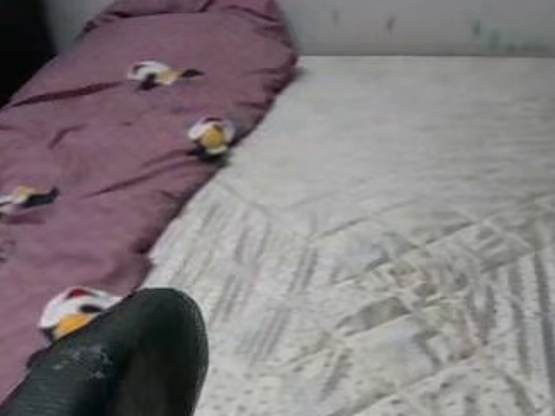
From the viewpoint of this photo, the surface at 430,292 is 738 mm away.
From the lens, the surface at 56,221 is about 928 mm away.
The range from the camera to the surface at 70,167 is 1079 mm.
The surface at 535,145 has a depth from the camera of 1051 mm.
